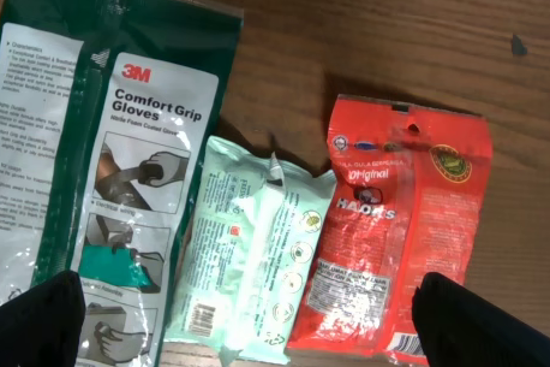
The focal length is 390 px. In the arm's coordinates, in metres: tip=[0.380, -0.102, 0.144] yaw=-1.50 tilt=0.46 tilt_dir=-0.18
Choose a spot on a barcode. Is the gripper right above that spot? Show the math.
Barcode: pixel (202, 317)
Going straight down, the gripper lands at: (217, 212)
Error right in the image ~ -0.009 m
Error up in the image ~ -0.064 m
Image right, in the arm's axes = (cos(yaw), sin(yaw)) = (cos(-1.50), sin(-1.50)) = (0.071, -0.997)
Image up, in the arm's axes = (-sin(yaw), cos(yaw)) = (0.997, 0.071)
Move = error right * image right + error up * image up = -0.009 * (0.071, -0.997) + (-0.064) * (0.997, 0.071) = (-0.064, 0.004) m
Target = tip + move = (0.380, -0.102) + (-0.064, 0.004) = (0.316, -0.098) m
Length of the move = sqrt((-0.064)**2 + 0.004**2) = 0.064 m
Lined up (within 0.02 m)? 0.064 >= 0.02, so no
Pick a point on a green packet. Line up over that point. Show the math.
Green packet: pixel (263, 201)
Going straight down, the gripper lands at: (217, 212)
Error right in the image ~ 0.027 m
Error up in the image ~ 0.006 m
Image right, in the arm's axes = (cos(yaw), sin(yaw)) = (cos(-1.50), sin(-1.50)) = (0.071, -0.997)
Image up, in the arm's axes = (-sin(yaw), cos(yaw)) = (0.997, 0.071)
Move = error right * image right + error up * image up = 0.027 * (0.071, -0.997) + 0.006 * (0.997, 0.071) = (0.008, -0.026) m
Target = tip + move = (0.380, -0.102) + (0.008, -0.026) = (0.388, -0.128) m
Length of the move = sqrt(0.008**2 + (-0.026)**2) = 0.027 m
Lined up to begin with (within 0.02 m)? 0.027 >= 0.02, so no
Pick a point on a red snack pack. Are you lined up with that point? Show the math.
Red snack pack: pixel (410, 151)
Going straight down, the gripper lands at: (217, 212)
Error right in the image ~ 0.114 m
Error up in the image ~ 0.035 m
Image right, in the arm's axes = (cos(yaw), sin(yaw)) = (cos(-1.50), sin(-1.50)) = (0.071, -0.997)
Image up, in the arm's axes = (-sin(yaw), cos(yaw)) = (0.997, 0.071)
Move = error right * image right + error up * image up = 0.114 * (0.071, -0.997) + 0.035 * (0.997, 0.071) = (0.043, -0.111) m
Target = tip + move = (0.380, -0.102) + (0.043, -0.111) = (0.423, -0.213) m
Length of the move = sqrt(0.043**2 + (-0.111)**2) = 0.119 m
Lined up (within 0.02 m)? 0.119 >= 0.02, so no
